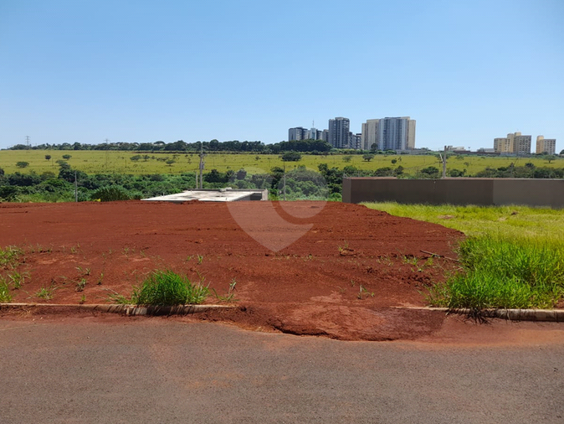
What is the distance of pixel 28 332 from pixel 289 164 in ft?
110

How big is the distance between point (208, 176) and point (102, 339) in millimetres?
39399

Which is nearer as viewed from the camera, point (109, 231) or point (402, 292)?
point (402, 292)

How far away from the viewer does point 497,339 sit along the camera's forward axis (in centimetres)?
487

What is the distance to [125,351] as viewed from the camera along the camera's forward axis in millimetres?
4577

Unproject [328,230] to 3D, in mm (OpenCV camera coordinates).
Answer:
(1069, 433, 10818)

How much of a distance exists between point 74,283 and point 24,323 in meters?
1.26

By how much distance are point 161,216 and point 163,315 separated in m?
8.54

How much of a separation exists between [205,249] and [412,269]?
3671mm

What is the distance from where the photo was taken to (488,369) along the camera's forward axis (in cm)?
419

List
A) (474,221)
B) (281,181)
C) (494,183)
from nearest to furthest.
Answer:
(474,221)
(494,183)
(281,181)

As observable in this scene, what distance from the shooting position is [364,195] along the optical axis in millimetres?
22177

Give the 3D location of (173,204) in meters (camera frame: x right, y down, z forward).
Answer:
(-4.08, -0.27, 17.62)

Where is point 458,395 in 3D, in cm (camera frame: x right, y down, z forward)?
(140, 145, 373)

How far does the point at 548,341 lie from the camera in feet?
15.9

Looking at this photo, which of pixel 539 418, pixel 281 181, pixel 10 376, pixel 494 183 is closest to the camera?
pixel 539 418

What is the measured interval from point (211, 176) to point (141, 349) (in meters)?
39.3

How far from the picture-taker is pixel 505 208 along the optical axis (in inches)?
721

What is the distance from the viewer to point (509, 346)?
470 cm

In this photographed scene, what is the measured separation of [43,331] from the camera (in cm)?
519

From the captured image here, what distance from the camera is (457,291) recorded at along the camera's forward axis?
574cm

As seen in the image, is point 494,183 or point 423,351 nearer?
point 423,351

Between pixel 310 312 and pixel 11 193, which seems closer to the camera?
pixel 310 312
